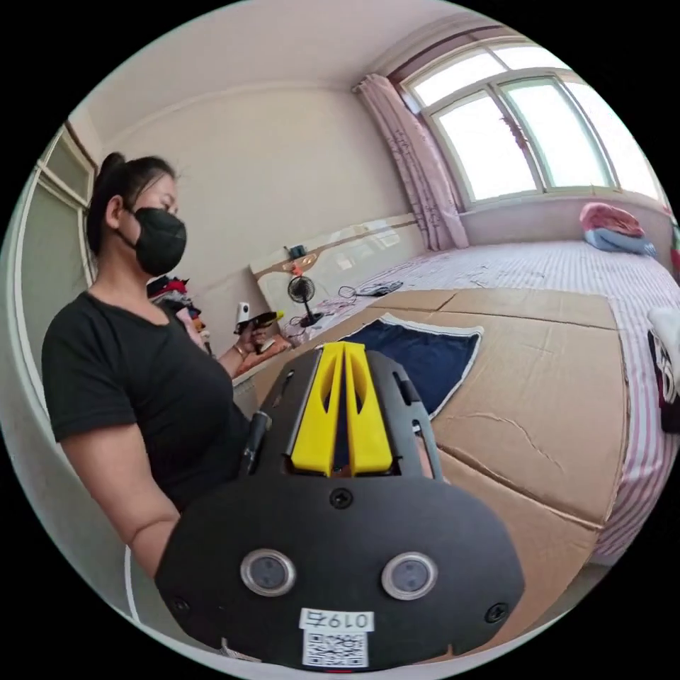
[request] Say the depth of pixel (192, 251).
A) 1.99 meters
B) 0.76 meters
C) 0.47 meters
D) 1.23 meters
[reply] D
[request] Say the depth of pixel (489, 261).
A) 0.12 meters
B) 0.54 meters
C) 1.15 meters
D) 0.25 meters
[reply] C
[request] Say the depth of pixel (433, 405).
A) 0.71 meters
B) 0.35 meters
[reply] B
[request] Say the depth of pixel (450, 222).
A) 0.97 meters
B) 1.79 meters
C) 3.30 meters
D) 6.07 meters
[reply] B
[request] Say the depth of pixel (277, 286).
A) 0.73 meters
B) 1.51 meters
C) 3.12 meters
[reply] B
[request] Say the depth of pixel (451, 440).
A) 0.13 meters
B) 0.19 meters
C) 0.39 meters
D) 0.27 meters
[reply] D
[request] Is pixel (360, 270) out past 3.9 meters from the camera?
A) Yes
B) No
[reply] B
